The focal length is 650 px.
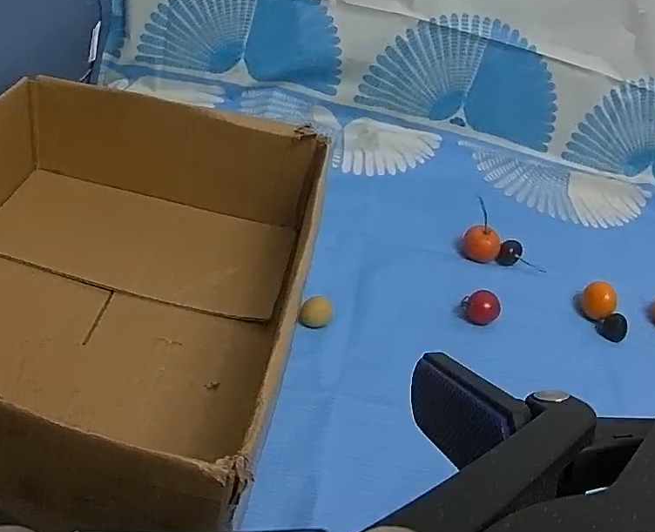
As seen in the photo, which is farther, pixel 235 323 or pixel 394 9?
pixel 394 9

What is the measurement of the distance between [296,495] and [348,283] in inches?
9.20

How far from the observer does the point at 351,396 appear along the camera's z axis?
1.635 feet

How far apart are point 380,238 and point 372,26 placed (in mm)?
303

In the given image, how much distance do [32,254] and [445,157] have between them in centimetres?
51.1

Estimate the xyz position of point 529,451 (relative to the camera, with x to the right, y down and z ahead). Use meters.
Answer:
(0.027, 0.025, 0.082)

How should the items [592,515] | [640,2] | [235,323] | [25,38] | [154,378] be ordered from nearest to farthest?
[592,515], [154,378], [235,323], [25,38], [640,2]

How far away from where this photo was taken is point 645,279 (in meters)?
0.69

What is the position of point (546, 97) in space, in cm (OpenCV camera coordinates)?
(30.1, -21.5, 82.3)

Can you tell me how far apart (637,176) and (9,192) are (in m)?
0.80

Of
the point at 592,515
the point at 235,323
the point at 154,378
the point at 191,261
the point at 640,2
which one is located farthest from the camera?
the point at 640,2

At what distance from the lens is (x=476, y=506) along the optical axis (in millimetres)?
70

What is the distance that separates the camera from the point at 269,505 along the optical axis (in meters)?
0.41

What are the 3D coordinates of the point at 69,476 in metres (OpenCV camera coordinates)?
(-0.125, 0.109, 0.297)

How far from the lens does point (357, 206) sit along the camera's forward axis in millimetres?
701

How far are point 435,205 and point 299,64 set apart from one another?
26.6 cm

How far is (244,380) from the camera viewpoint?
0.45 meters

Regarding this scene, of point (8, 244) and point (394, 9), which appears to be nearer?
point (8, 244)

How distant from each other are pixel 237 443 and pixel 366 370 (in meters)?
0.15

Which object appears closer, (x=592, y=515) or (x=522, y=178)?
(x=592, y=515)

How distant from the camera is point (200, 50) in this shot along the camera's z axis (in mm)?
817

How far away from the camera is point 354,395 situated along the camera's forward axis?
0.50 metres

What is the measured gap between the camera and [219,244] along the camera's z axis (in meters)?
0.56
